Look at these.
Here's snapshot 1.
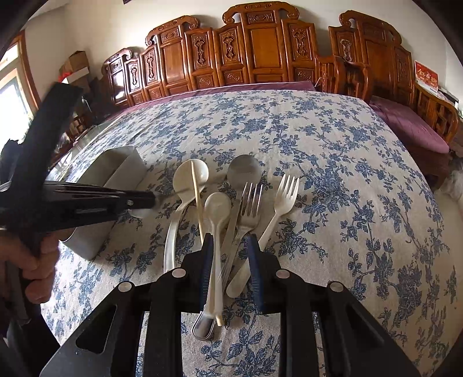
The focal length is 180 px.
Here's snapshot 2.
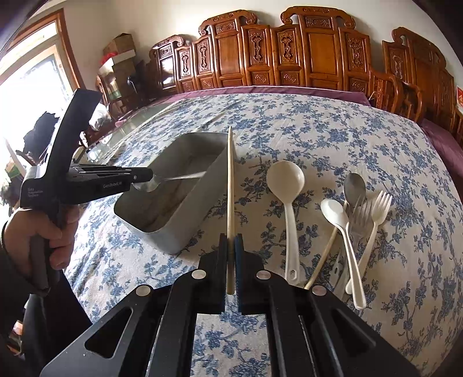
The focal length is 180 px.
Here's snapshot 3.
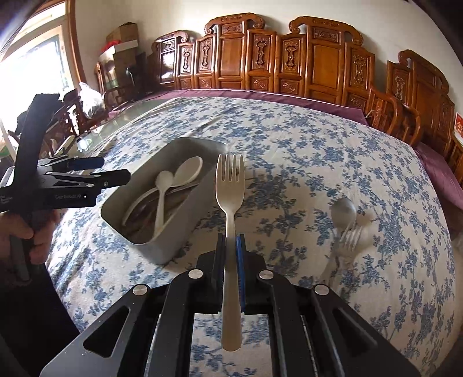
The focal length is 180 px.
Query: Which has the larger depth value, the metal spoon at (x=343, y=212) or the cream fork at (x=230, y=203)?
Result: the metal spoon
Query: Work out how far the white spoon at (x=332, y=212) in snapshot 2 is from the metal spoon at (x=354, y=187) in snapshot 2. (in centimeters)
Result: 6.5 centimeters
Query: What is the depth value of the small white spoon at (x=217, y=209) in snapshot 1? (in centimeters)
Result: 20.4 centimeters
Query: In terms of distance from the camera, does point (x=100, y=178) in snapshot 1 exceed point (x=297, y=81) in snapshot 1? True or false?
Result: false
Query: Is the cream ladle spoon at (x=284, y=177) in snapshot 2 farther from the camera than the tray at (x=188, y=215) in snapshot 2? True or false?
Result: true
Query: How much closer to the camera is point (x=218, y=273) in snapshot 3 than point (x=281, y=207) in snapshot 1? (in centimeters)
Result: 12.0 centimeters
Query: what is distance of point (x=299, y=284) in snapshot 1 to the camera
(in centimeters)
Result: 6.8 centimeters
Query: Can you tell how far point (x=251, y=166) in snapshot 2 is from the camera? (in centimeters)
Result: 30.3 centimeters
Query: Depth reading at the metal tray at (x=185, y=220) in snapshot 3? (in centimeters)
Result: 21.3 centimeters
